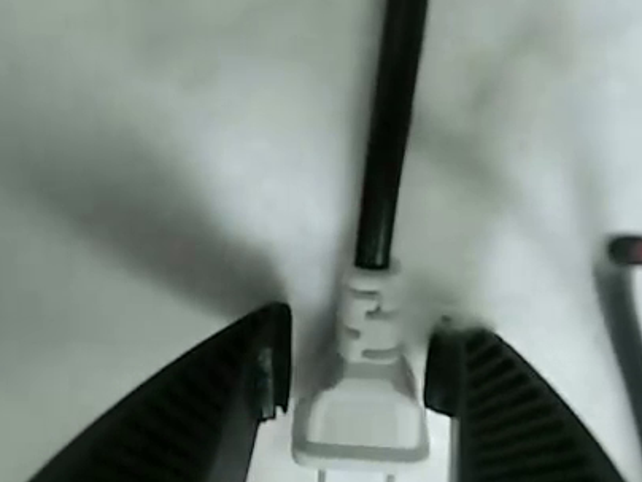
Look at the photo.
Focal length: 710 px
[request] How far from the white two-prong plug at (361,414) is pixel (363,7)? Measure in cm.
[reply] It comes to 6.7 centimeters.
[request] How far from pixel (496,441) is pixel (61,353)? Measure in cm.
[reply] It comes to 7.0 centimeters.
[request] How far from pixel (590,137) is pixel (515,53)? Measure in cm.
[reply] It comes to 1.5 centimeters.
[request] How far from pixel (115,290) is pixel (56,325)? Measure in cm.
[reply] It comes to 1.4 centimeters.
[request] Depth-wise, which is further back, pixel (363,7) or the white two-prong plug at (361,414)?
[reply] The white two-prong plug at (361,414) is further.
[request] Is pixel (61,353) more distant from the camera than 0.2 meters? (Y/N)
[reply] N.
